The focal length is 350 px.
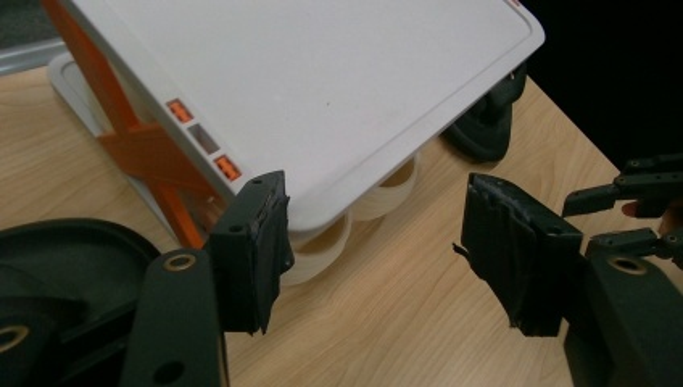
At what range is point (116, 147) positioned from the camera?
0.23 metres

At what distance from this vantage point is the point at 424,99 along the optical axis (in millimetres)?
169

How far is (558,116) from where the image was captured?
0.51 metres

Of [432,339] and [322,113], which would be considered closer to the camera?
[322,113]

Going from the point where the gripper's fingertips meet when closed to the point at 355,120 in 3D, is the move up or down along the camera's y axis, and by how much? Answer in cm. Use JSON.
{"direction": "up", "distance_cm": 3.3}

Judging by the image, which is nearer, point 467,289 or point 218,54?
point 218,54

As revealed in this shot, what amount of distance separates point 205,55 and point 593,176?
528 mm

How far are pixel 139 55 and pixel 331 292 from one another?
21.7cm

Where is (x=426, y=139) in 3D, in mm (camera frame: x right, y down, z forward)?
(38, -24, 156)

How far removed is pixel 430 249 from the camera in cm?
33.6

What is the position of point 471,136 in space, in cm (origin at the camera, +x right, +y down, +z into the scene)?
(14.5, -6.4, 39.1)

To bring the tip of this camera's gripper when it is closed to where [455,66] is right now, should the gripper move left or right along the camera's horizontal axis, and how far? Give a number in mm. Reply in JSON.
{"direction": "right", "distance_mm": 51}

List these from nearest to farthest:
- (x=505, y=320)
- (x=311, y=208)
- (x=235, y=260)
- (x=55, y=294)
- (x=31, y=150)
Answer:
1. (x=235, y=260)
2. (x=311, y=208)
3. (x=55, y=294)
4. (x=31, y=150)
5. (x=505, y=320)

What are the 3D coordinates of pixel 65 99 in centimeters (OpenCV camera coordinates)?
(-22.1, -7.6, 27.7)

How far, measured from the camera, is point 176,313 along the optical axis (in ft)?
0.18

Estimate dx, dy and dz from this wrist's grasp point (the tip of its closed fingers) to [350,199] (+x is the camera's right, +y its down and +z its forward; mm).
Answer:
(-7, 0, 20)

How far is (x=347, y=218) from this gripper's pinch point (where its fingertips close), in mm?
139

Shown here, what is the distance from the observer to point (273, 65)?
0.15 m

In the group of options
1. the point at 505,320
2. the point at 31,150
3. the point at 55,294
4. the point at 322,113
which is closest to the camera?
the point at 322,113

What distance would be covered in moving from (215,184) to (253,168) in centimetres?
1.4

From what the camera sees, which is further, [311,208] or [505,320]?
[505,320]

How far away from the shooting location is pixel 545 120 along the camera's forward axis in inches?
19.62

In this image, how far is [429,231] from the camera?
0.34 m

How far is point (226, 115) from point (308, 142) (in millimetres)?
32

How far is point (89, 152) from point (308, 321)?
0.705 ft

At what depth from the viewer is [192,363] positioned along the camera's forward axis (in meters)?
0.05

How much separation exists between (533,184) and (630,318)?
16.62 inches
